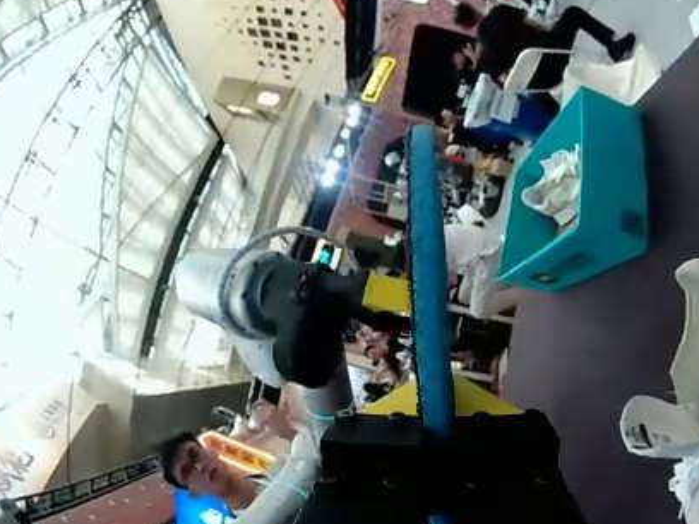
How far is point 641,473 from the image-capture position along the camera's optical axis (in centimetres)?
29.2

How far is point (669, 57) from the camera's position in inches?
44.95

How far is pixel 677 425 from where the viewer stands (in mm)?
183

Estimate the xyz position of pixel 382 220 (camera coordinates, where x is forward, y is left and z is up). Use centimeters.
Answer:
(773.7, -71.3, 90.4)

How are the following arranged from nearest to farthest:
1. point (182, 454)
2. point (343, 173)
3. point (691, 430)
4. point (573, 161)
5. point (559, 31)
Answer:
1. point (691, 430)
2. point (573, 161)
3. point (182, 454)
4. point (559, 31)
5. point (343, 173)

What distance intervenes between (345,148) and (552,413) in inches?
285.57

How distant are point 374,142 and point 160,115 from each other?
4.39 metres

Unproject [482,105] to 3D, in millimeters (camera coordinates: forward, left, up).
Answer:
(2830, -1126, 1406)

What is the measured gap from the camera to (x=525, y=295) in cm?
92.8

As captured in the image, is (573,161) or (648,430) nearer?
(648,430)

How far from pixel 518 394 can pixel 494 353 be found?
78.06 inches

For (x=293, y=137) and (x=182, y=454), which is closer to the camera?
(x=182, y=454)

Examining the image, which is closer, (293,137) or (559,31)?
(559,31)

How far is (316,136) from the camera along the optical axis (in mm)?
7312

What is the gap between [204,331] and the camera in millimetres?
6719

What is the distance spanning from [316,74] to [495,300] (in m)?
6.23

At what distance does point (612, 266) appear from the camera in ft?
1.61

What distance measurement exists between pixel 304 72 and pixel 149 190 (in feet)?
12.50

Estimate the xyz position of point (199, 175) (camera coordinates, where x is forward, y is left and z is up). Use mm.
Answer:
(6861, 3171, 1684)

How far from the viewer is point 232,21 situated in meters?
5.80

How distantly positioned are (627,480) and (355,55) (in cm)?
731.6

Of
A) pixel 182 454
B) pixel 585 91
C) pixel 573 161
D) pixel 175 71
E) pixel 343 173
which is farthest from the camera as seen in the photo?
pixel 343 173

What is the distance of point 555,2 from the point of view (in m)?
3.39
